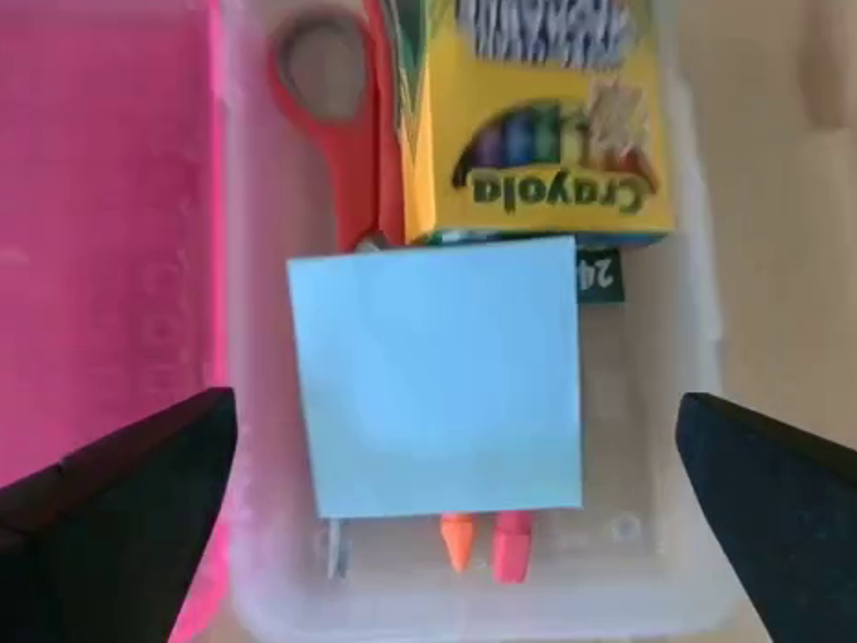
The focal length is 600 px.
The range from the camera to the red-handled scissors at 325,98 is 20.8 cm.
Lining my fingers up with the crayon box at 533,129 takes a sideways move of 2.0 cm right.
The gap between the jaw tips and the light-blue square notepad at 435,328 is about 5.1 cm.
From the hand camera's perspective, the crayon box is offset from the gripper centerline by 4.8 cm up.
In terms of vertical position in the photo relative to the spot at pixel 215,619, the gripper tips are further up.
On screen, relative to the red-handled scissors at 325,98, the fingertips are lower.
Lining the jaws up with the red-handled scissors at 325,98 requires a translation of 4.3 cm left and 5.6 cm up.
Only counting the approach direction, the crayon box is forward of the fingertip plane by 6.8 cm.
